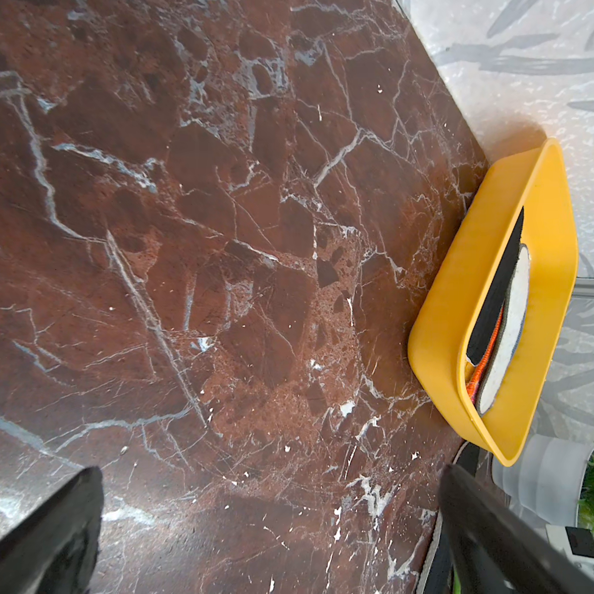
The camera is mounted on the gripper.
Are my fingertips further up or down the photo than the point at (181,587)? Up.
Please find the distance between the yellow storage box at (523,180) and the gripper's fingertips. ~0.445m.
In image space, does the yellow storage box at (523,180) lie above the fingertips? Yes.
